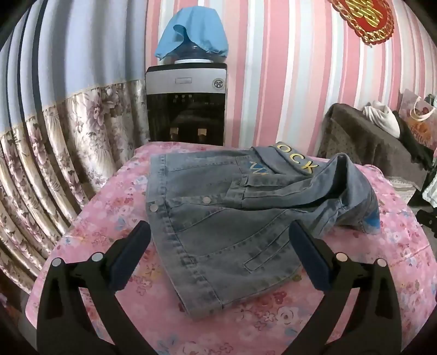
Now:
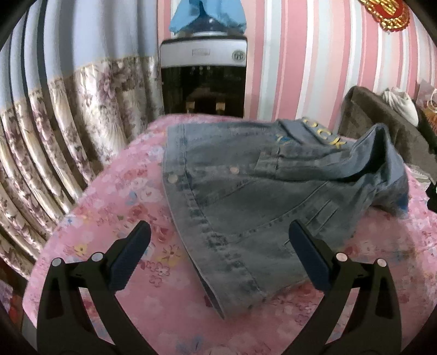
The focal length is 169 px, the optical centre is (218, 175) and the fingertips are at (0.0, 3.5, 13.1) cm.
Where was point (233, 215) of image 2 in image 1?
[203, 239]
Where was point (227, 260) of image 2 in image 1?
[194, 275]
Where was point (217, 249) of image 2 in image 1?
[187, 267]
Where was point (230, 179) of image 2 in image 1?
[201, 209]
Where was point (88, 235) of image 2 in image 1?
[85, 254]
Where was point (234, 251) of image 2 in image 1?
[201, 269]
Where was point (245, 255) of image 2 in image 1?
[209, 272]
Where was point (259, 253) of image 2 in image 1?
[222, 270]
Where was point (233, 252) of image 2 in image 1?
[199, 269]
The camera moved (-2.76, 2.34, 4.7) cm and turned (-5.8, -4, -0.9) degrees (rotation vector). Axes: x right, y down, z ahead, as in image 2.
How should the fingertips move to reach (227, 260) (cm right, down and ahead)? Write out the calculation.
In image 1: (194, 275)
Lens distortion: too large to triangulate
Depth: about 15.8 cm
Right of the camera: about 0.9 cm
Down from the camera: about 8.8 cm
From the fingertips = (right, down, depth) - fingertips = (0.9, 8.8, 15.8) - (0.0, 3.5, 13.1) = (0.9, 5.3, 2.7) cm
Is that point where the fingertips would close? no
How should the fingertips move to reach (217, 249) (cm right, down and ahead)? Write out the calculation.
In image 1: (187, 267)
Lens distortion: too large to triangulate
Depth: about 17.2 cm
Right of the camera: about -0.1 cm
Down from the camera: about 8.1 cm
From the fingertips = (right, down, depth) - fingertips = (-0.1, 8.1, 17.2) - (0.0, 3.5, 13.1) = (-0.1, 4.6, 4.1) cm
Is that point where the fingertips would close? no
